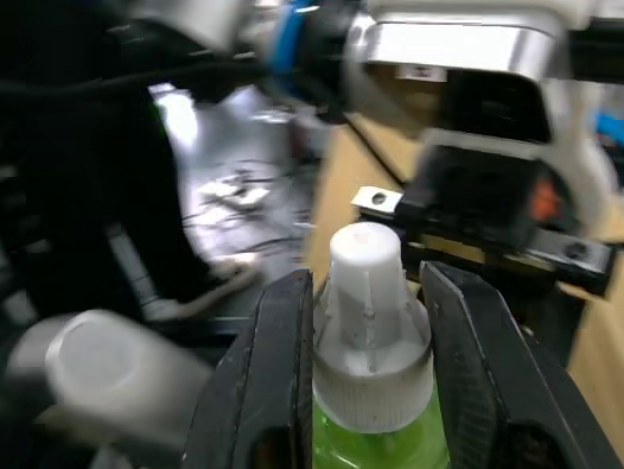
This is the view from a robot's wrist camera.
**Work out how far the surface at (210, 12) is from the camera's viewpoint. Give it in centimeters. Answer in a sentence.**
The surface at (210, 12) sits about 21.9 cm away.

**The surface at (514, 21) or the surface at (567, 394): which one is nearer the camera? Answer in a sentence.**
The surface at (567, 394) is nearer.

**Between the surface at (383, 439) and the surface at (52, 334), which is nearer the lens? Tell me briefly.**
Looks like the surface at (383, 439).

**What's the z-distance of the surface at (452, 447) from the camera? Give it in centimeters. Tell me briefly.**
Depth: 7.7 cm.

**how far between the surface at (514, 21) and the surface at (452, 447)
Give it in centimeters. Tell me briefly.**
Roughly 8.3 cm.

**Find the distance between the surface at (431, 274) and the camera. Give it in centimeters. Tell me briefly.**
About 9.4 cm from the camera.

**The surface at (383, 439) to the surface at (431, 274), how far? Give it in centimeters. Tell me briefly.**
approx 4.0 cm

